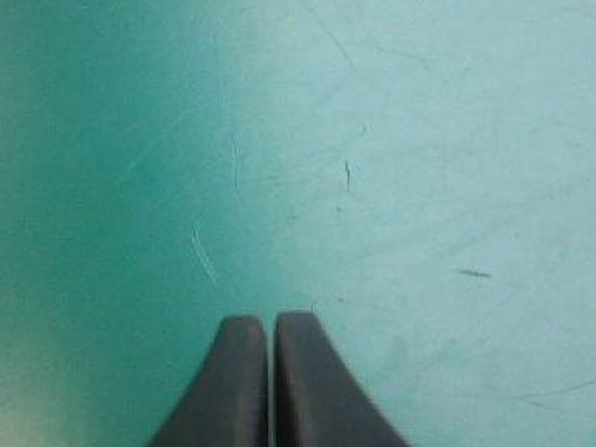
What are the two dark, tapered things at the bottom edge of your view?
My gripper's fingers
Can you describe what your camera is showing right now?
I see a scuffed, scratched teal-green surface with nothing resting on it except a few small marks or specks, and my gripper's dark fingers at the bottom.
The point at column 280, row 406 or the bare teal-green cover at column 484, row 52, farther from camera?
bare teal-green cover at column 484, row 52
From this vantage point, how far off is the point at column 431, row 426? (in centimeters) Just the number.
23.7
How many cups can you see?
None
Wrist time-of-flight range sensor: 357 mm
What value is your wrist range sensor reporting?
357 mm
